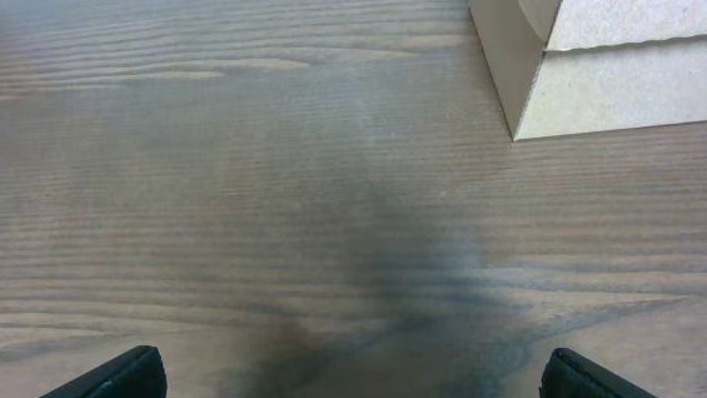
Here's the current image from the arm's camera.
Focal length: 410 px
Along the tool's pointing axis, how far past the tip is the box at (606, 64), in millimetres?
Moving straight along its axis, the tool tip reaches the level of the box at (606, 64) after 132 mm.
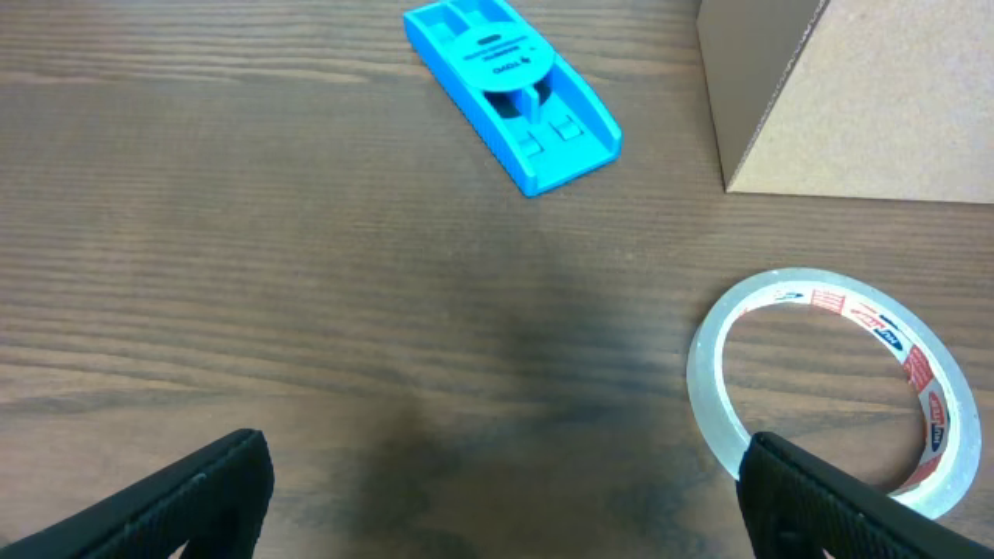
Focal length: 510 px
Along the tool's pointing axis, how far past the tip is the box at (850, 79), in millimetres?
Moving straight along its axis, the tool tip reaches the level of the box at (850, 79) after 118 mm.
